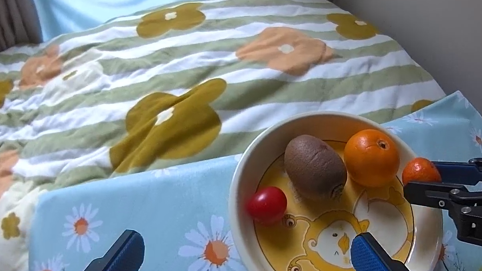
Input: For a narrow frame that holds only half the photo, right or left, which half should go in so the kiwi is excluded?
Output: left
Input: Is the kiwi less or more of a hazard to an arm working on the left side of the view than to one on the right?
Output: less
